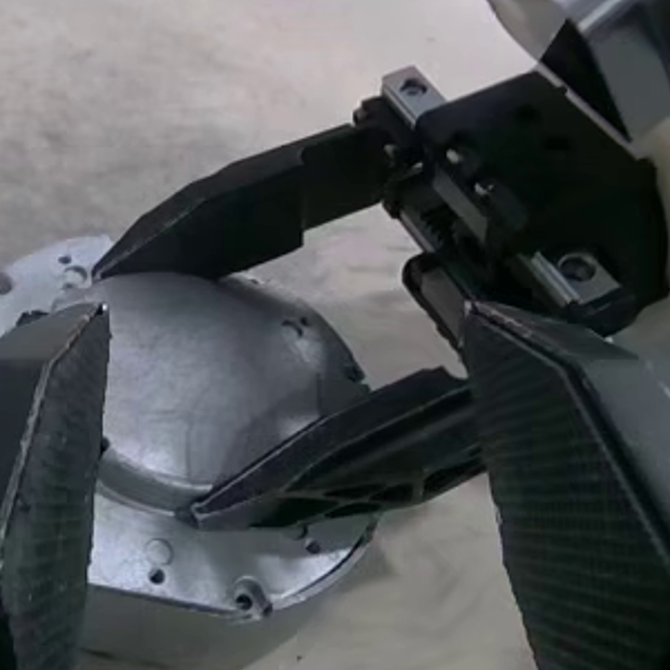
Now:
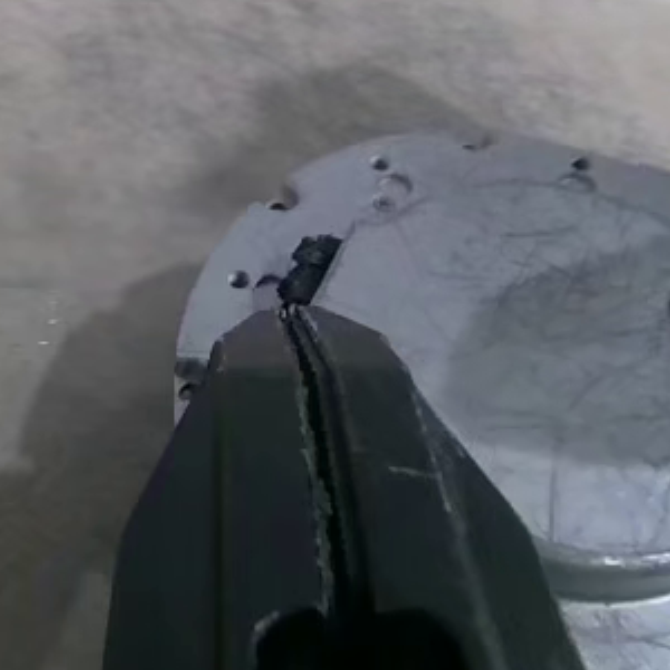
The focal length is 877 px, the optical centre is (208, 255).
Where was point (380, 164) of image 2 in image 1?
[65, 259]
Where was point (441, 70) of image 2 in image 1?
[165, 176]
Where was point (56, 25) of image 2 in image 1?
out of view
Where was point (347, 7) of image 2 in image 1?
[91, 135]
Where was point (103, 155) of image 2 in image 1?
out of view
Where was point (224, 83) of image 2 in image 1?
out of view
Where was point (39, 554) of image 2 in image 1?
out of view
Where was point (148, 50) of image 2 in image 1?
out of view
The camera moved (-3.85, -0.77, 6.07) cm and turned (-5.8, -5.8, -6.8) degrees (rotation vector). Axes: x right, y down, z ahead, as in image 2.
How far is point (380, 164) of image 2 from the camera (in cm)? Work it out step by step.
Match in image 1: (65, 259)
Lens distortion: small
Corrected for the turn = (65, 259) rotated by (5.8, 5.8, 6.8) degrees = (160, 159)
Disparity in x = 160 - 380 = -220 px
Pixels from centre = 160 - 208 = -48 px
Depth = (focal length * move right - pixels from centre * move ahead) / disparity = (877 * (-3.85) - (-48) * 6.07) / (-220) = (-3376.45 - (-291.36)) / (-220) = -3085.09 / (-220) = 14.0 cm
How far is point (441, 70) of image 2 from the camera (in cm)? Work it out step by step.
Match in image 1: (165, 176)
Lens distortion: small
Corrected for the turn = (165, 176) rotated by (5.8, 5.8, 6.8) degrees = (269, 86)
Disparity in x = 269 - 441 = -172 px
Pixels from centre = 269 - 208 = 61 px
Depth = (focal length * move right - pixels from centre * move ahead) / disparity = (877 * (-3.85) - 61 * 6.07) / (-172) = (-3376.45 - 370.27) / (-172) = -3746.72 / (-172) = 21.8 cm
